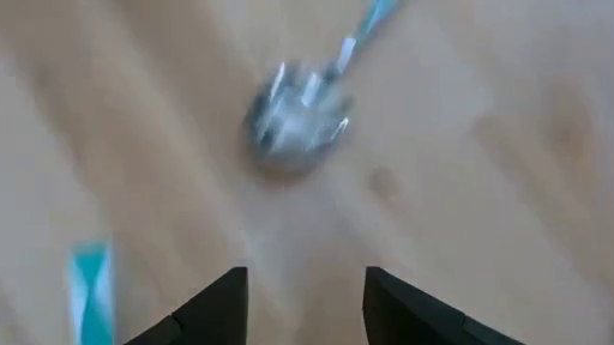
(1) Along the approach axis, how far is the spoon @ 298,115 ahead of the jaws?
A: 15.3 cm
B: 7.5 cm
Solution: B
(2) camera view, up or down, to get the fingers pointed at the spoon @ 298,115
A: down
B: up
Solution: B
